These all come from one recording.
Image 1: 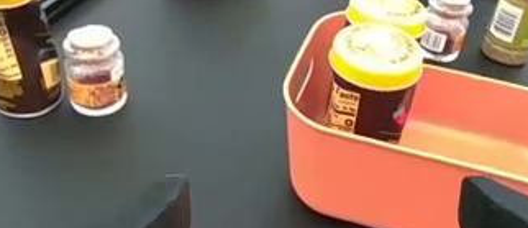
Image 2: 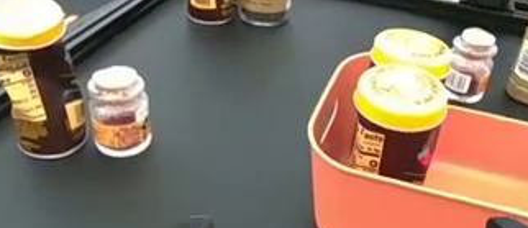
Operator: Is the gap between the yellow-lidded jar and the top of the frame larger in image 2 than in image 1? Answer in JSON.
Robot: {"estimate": "yes"}
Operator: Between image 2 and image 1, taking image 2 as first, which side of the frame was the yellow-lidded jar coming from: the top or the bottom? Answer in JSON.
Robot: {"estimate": "the bottom"}
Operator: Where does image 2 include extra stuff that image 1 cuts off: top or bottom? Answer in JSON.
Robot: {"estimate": "top"}
